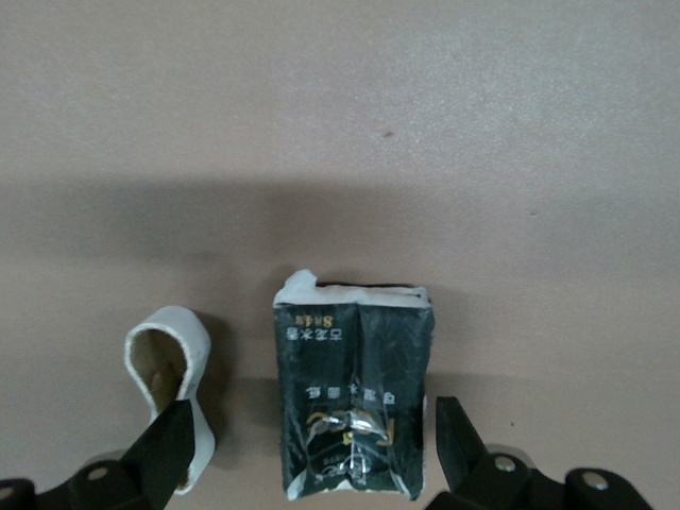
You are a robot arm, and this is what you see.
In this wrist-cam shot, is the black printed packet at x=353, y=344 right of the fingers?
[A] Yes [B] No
A
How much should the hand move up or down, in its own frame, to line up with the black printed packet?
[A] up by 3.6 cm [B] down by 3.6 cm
A
